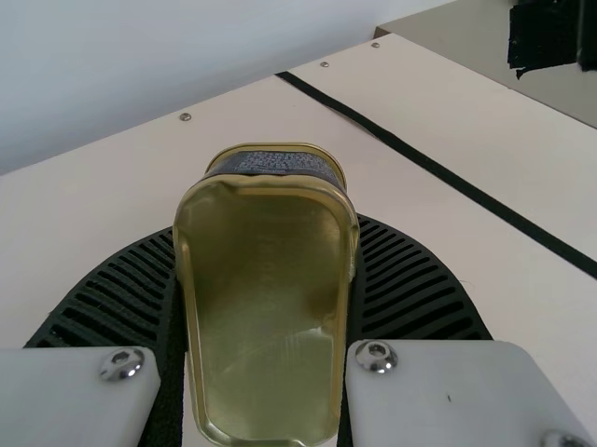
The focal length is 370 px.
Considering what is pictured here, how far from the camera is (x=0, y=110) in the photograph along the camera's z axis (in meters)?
0.354

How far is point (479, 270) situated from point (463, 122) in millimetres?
268

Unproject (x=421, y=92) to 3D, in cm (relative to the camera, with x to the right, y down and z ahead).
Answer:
(19.4, -19.8, 57.2)

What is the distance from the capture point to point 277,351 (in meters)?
0.110

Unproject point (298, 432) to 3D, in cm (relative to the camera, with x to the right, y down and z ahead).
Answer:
(0.0, 7.0, 11.8)

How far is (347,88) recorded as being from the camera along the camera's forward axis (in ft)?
1.807

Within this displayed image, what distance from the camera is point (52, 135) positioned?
40.3 cm

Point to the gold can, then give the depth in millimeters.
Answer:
[267, 299], 105 millimeters

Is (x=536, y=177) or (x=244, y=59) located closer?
(x=536, y=177)

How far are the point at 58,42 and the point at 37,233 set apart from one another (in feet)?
0.630

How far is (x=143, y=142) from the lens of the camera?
1.359ft

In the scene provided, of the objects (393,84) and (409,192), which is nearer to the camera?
(409,192)

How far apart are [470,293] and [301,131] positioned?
0.270 meters

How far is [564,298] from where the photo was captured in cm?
34.4

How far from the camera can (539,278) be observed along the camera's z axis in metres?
0.356

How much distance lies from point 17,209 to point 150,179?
0.120 meters

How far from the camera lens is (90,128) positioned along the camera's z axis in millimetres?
431

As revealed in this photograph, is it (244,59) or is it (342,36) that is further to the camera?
(342,36)
